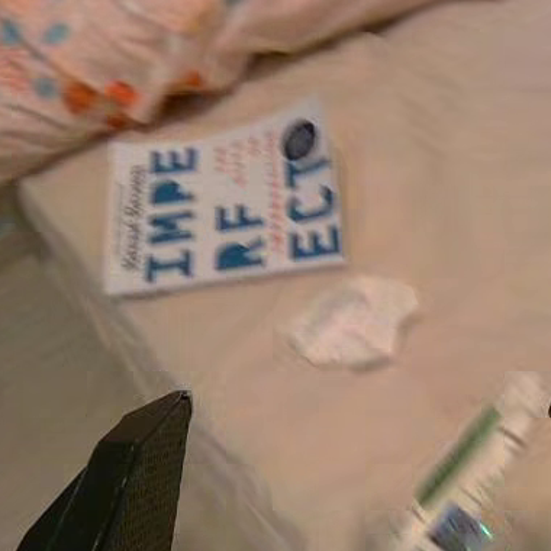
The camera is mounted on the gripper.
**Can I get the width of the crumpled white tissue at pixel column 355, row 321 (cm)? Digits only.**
7.8

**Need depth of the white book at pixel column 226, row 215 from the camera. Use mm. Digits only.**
457

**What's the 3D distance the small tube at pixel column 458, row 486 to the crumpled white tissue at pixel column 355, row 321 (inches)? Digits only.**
5.1

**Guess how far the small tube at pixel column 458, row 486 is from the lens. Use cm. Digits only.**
30.2

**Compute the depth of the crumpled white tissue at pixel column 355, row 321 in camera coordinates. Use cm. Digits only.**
38.4

